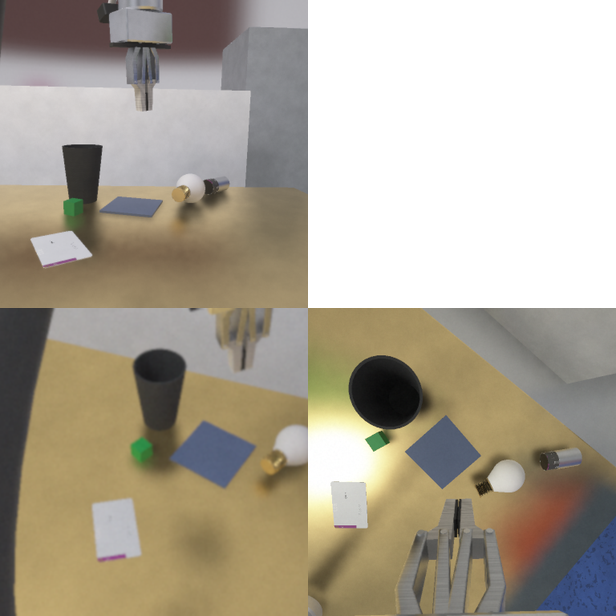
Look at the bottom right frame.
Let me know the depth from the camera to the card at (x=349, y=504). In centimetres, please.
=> 34.7 cm
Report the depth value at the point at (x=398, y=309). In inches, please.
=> 11.2 in
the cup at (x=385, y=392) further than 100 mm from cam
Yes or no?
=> Yes
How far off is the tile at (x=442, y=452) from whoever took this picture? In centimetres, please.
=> 33.6 cm
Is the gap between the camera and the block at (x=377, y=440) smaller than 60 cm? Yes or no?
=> Yes
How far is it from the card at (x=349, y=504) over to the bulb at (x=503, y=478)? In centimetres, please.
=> 26.3 cm
